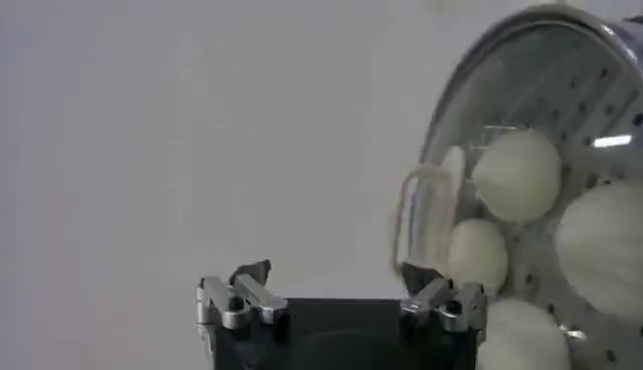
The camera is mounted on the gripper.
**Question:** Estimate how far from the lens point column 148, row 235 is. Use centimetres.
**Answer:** about 60.1 centimetres

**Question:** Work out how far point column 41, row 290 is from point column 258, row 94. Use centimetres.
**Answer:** about 53.6 centimetres

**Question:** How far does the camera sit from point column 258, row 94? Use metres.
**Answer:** about 0.575 metres

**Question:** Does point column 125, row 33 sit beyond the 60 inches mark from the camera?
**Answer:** no

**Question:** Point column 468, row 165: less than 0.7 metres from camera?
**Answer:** yes

